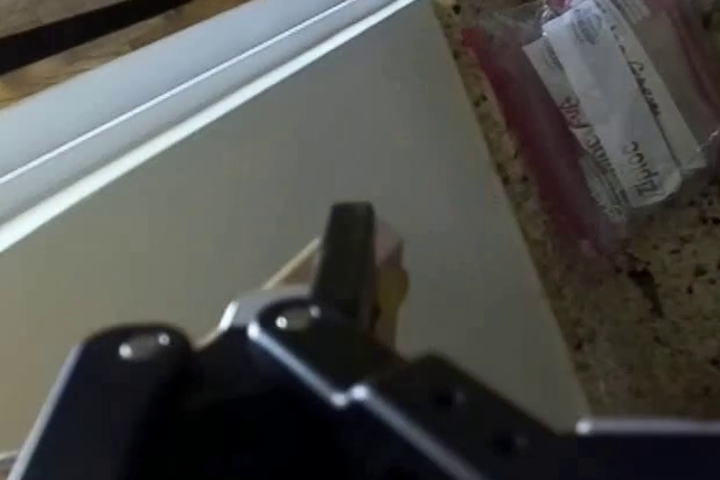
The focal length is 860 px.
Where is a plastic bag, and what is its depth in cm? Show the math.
Pixel: (610, 84)
Edge pixels: (520, 149), (714, 54)
Span in the image = √((714 - 520)² + (149 - 54)²) = 216 px
Real span ≈ 15.8 cm
Depth = focal length × real span / span in the image = 860 × 15.8 / 216 = 62.9 cm
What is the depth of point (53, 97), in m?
0.494
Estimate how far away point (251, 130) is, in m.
0.437
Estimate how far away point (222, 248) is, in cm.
40.9
